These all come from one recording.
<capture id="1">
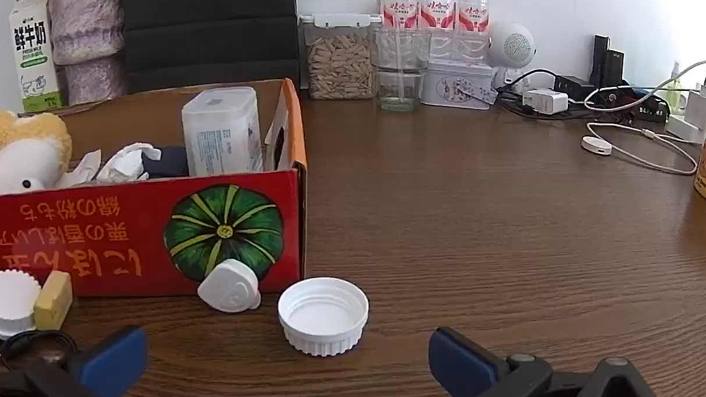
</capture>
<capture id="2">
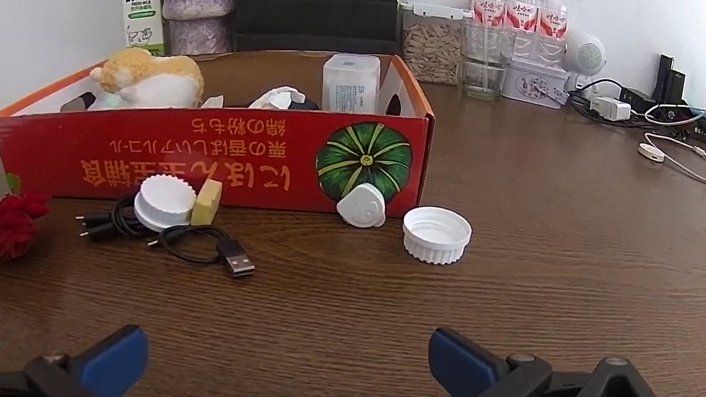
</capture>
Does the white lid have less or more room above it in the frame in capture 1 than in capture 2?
More.
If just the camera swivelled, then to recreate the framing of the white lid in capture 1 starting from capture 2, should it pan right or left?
Left.
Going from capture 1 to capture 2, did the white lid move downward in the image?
No.
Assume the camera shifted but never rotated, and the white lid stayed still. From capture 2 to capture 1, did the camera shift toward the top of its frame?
Yes.
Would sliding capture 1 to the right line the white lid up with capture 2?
No.
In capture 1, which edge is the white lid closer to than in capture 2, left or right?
Right.
